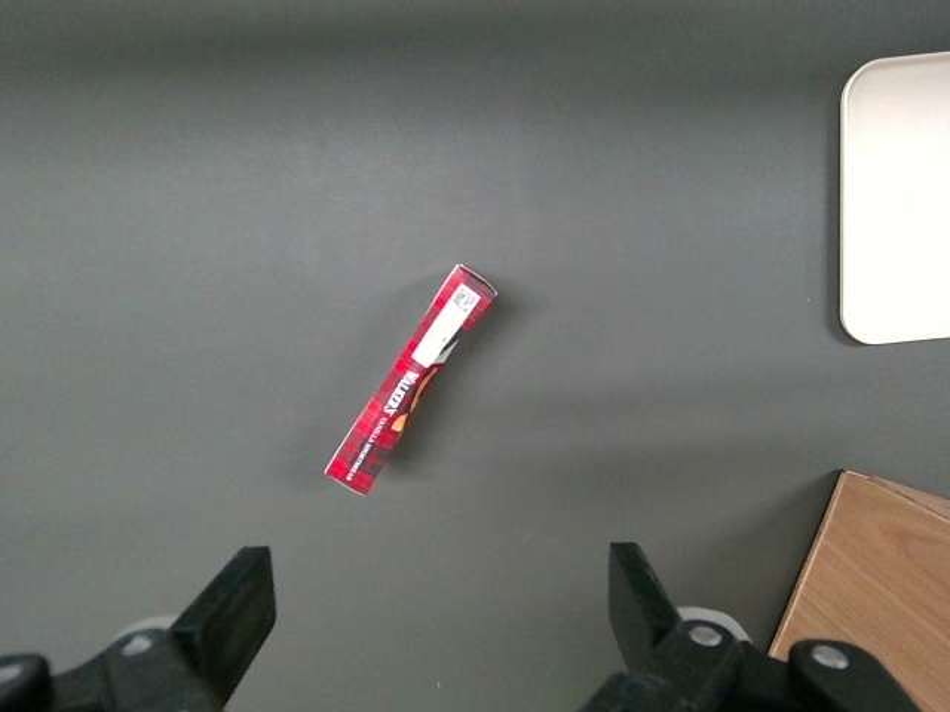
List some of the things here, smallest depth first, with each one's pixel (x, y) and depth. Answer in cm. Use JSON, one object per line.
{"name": "red plaid box", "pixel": [465, 295], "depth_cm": 47.6}
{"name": "white tray", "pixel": [895, 111], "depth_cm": 53.3}

